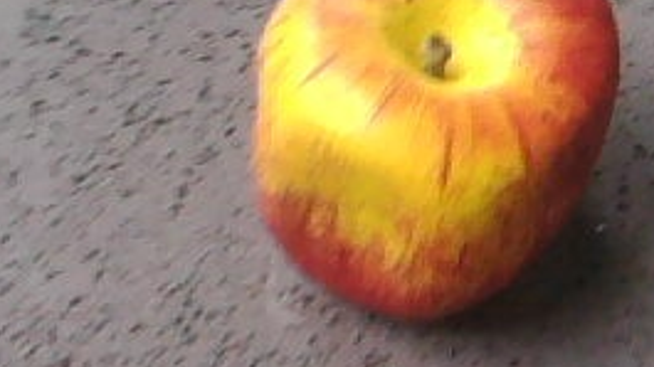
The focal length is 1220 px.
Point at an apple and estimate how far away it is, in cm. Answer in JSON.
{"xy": [438, 107], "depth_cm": 19.6}
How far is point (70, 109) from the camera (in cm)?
28.5
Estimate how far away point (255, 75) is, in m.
0.286
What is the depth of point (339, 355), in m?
0.262
